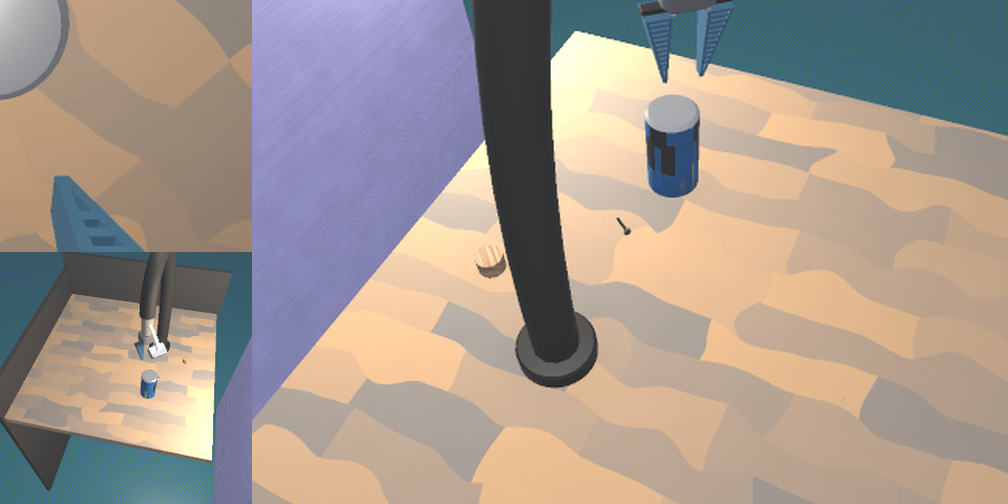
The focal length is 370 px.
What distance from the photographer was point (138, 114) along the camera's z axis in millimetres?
327

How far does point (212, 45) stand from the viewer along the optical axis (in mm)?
319

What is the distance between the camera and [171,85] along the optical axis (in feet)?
1.061

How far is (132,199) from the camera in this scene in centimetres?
36.1
